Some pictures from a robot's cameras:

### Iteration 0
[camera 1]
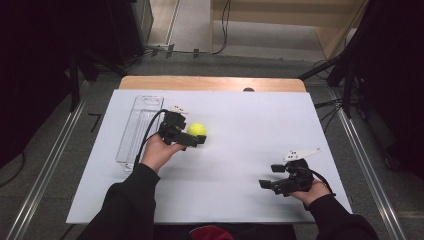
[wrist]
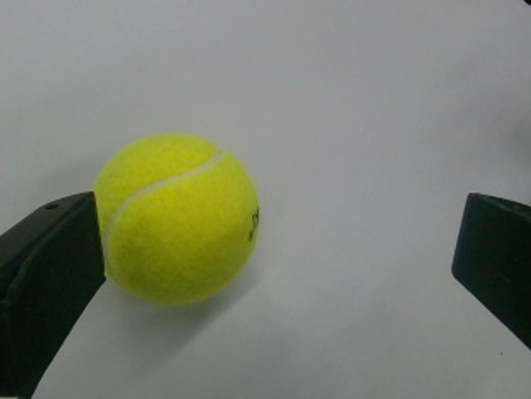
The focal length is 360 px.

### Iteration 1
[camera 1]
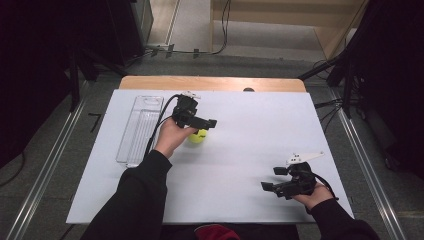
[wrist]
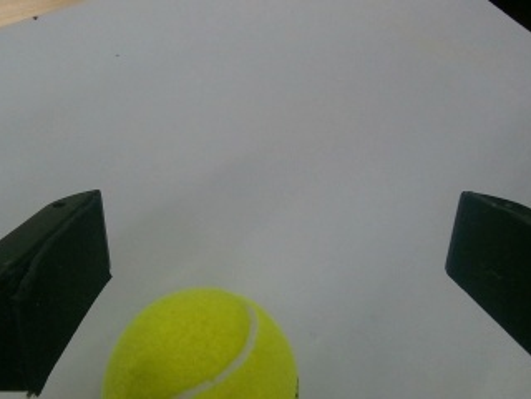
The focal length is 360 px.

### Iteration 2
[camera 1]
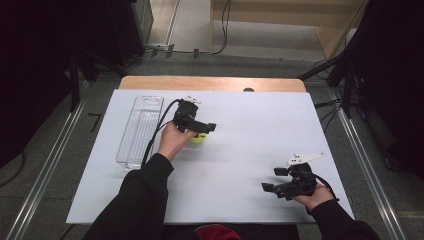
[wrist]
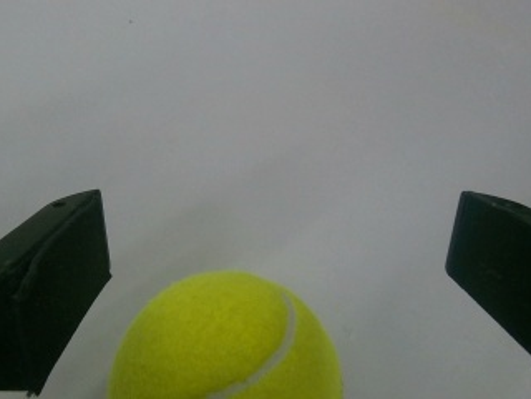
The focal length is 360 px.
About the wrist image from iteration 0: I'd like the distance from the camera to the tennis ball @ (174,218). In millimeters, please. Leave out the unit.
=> 113
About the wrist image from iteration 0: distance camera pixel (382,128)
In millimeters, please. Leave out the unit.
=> 252
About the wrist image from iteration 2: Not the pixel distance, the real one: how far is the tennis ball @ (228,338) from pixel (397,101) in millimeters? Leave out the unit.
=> 199
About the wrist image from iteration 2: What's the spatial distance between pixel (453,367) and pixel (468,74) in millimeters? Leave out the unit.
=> 202
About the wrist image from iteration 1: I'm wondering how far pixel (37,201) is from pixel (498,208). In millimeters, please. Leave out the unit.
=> 185
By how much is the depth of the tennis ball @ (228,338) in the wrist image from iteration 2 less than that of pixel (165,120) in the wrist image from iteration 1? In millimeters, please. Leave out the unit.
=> 126
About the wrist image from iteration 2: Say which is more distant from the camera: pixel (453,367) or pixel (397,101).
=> pixel (397,101)
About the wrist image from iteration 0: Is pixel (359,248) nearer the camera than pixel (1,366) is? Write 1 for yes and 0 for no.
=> 0
